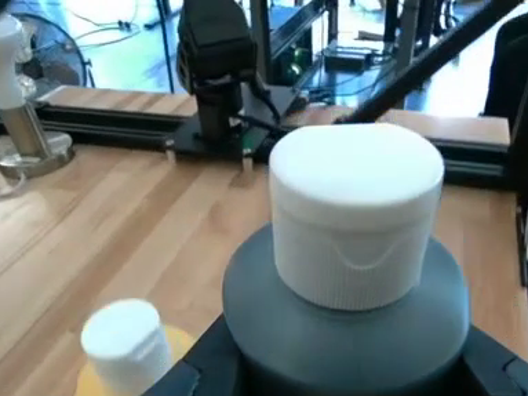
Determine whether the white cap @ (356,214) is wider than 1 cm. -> yep
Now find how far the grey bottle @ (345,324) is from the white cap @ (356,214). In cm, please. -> Best guess: 2.1 cm.
